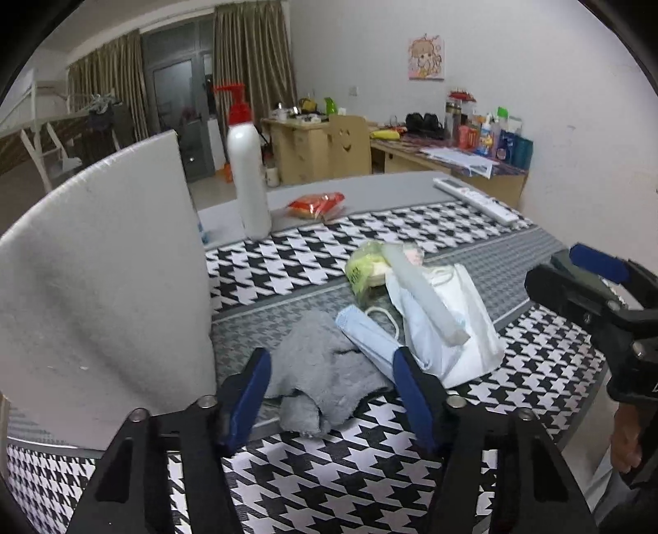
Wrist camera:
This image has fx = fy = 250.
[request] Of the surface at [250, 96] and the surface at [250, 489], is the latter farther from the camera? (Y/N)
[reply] N
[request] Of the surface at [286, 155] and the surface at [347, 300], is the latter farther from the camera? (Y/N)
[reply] N
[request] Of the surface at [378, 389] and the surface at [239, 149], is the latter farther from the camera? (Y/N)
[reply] Y
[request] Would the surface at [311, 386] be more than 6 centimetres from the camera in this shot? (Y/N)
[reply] Y
